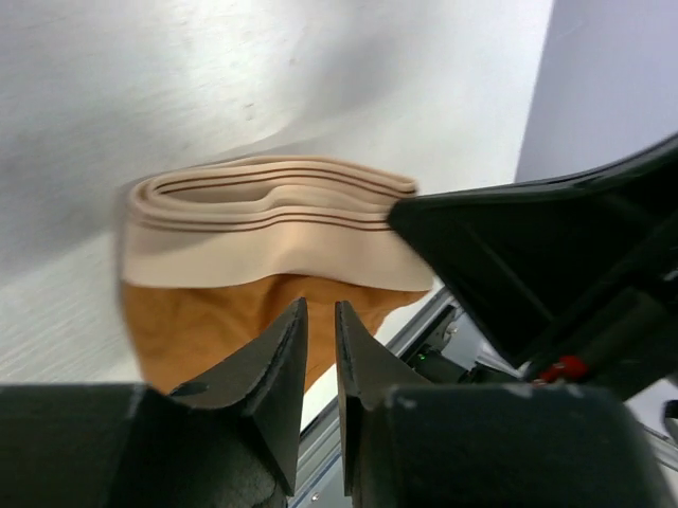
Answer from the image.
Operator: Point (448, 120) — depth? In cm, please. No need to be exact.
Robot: 35
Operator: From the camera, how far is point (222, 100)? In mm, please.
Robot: 185
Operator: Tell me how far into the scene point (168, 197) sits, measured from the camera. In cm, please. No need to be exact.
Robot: 17
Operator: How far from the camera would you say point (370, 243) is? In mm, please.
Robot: 197
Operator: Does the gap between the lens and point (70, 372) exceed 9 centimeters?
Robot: yes
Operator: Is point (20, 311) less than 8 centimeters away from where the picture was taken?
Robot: no
